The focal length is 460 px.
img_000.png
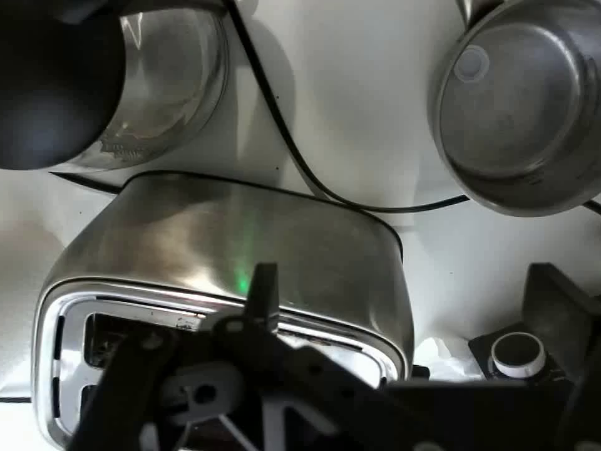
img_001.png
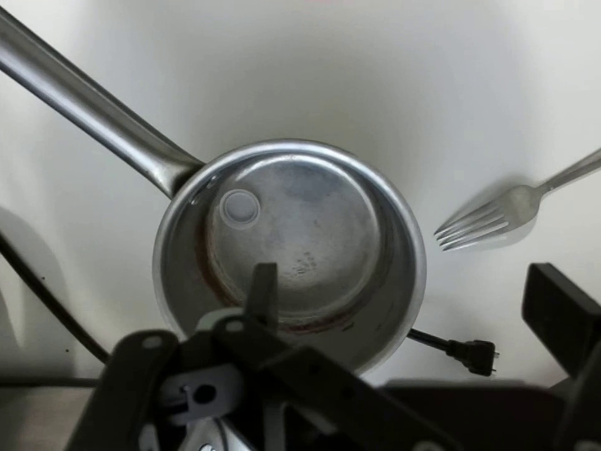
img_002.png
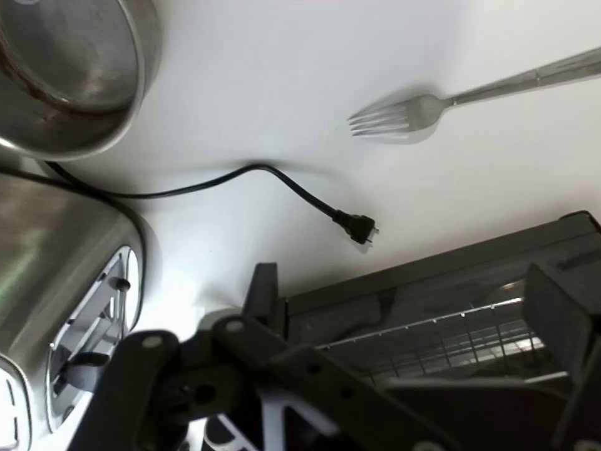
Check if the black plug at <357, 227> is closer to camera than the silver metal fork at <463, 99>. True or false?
False.

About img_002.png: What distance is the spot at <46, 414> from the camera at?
Approximately 34.2 cm.

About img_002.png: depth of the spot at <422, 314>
Approximately 44.1 cm.

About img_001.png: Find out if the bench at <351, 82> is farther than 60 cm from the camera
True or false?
False.

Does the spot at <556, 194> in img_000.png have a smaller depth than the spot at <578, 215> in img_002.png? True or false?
True.

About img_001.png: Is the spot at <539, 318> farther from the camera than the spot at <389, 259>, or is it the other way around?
The spot at <389, 259>.

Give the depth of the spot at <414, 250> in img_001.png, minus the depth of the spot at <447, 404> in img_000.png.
17.6 cm.

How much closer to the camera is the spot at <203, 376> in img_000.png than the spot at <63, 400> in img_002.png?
25.7 cm.

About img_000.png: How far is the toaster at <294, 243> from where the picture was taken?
Approximately 32.0 cm.

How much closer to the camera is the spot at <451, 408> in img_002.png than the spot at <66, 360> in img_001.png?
28.9 cm.

